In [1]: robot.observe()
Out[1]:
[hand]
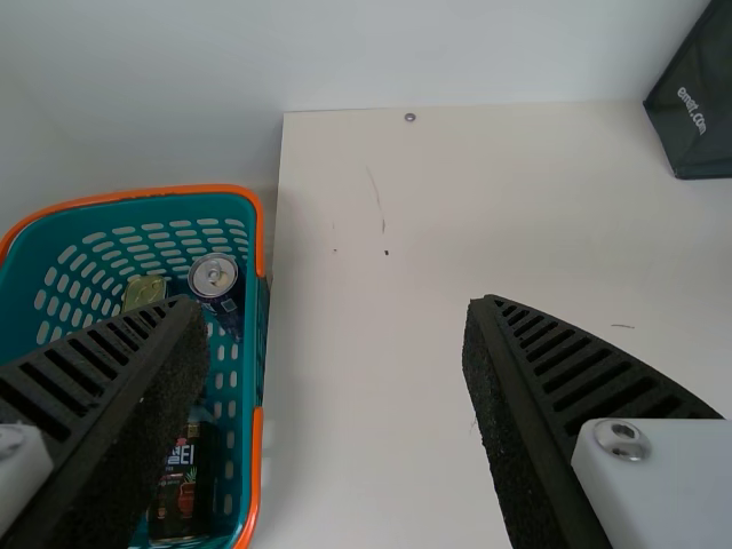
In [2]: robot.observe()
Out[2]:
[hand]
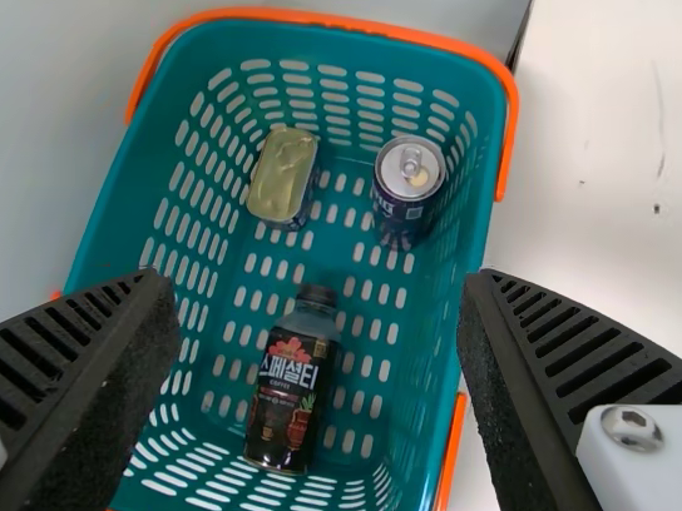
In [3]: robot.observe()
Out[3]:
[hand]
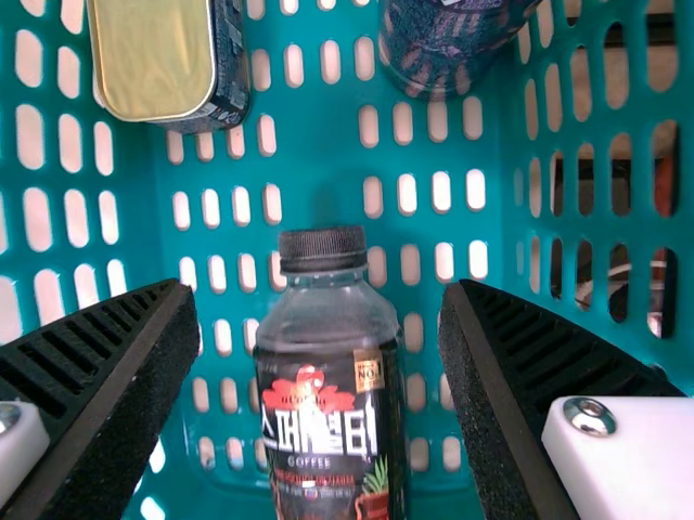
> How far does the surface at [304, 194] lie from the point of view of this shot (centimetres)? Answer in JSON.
{"estimate_cm": 23.0}
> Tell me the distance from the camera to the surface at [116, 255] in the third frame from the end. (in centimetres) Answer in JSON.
{"estimate_cm": 55.6}
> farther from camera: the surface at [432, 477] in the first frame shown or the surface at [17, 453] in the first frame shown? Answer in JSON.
{"estimate": "surface at [432, 477] in the first frame shown"}
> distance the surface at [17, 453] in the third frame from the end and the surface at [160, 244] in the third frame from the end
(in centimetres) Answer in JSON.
{"estimate_cm": 54.0}
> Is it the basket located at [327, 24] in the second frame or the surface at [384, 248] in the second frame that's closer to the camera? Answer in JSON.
{"estimate": "basket located at [327, 24] in the second frame"}
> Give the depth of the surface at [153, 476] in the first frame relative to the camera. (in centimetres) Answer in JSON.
{"estimate_cm": 8.9}
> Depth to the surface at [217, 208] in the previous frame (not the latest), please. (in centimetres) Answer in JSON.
{"estimate_cm": 46.7}
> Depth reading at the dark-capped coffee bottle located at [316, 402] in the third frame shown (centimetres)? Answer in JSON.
{"estimate_cm": 16.8}
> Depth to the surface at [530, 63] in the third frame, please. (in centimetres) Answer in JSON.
{"estimate_cm": 17.5}
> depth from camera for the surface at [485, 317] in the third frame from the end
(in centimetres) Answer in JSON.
{"estimate_cm": 10.9}
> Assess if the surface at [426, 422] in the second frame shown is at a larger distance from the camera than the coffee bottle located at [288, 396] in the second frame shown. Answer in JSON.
{"estimate": false}
